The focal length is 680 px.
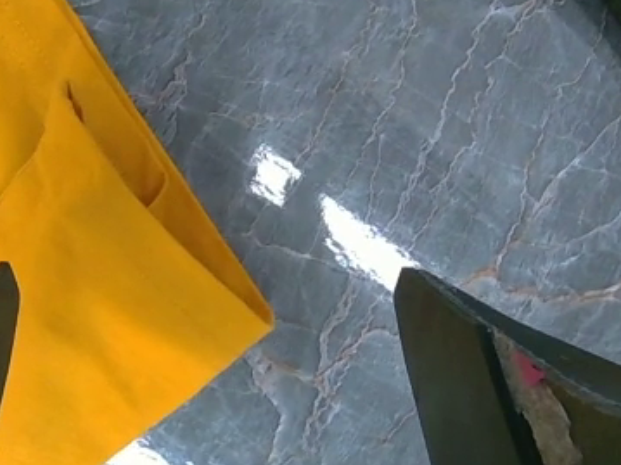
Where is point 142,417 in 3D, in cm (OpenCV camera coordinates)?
(-5.2, 5.7, 20.6)

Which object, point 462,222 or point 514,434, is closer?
point 514,434

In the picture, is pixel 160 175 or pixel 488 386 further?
pixel 160 175

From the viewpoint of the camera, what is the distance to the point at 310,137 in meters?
0.214

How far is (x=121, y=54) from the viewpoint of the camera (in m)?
0.202

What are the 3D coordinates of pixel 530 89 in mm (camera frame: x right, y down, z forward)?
(69, -46, 223)

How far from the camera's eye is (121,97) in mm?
201

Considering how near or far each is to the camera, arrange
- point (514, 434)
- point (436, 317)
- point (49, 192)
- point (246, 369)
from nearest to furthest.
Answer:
1. point (514, 434)
2. point (436, 317)
3. point (49, 192)
4. point (246, 369)

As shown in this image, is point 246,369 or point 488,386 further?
point 246,369

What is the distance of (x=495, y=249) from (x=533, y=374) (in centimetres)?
13.6

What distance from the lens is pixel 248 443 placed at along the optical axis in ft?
0.728

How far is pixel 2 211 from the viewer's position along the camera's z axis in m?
0.199

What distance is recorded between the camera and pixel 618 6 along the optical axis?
21.0 cm

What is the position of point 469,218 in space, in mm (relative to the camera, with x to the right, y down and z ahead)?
(50, -5, 225)

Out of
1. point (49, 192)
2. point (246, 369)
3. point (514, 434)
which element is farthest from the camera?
point (246, 369)

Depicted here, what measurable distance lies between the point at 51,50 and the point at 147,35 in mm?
30

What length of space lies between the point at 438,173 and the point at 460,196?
10 mm

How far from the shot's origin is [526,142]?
225mm

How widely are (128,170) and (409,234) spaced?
9.1 cm

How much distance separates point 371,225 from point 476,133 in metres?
0.044

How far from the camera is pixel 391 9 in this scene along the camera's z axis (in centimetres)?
21.4

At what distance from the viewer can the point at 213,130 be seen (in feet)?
0.686
